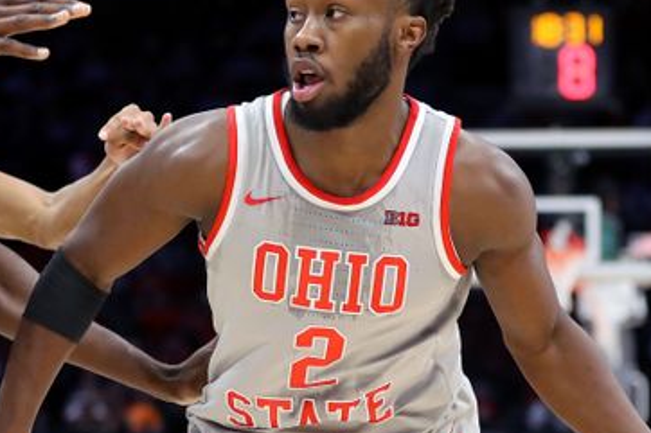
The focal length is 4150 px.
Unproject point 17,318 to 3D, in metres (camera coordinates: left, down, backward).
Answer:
(0.75, 0.25, -10.11)

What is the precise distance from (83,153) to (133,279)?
76.3 inches

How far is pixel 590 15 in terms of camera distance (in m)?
32.3

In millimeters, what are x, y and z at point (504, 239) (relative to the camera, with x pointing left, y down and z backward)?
(-387, 51, -8964)

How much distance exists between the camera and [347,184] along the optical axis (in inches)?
352

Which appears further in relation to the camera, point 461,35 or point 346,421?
point 461,35

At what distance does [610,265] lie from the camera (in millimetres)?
28967

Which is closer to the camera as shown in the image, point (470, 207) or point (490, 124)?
point (470, 207)

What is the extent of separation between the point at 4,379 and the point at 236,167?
0.67 metres

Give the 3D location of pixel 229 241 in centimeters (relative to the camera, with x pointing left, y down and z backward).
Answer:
(21, 5, -886)

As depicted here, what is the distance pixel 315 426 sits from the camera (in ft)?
29.6

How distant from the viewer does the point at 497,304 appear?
9.31 m

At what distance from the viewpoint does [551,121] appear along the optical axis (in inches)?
1724

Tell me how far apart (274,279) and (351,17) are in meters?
0.58

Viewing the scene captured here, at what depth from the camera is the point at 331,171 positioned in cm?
892

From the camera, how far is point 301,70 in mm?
8753

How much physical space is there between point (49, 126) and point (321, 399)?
4037 centimetres

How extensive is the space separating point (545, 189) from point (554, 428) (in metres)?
4.85

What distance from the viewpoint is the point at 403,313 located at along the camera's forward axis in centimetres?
894

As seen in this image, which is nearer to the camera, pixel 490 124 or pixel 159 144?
pixel 159 144

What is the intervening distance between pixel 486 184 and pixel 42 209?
7.15ft
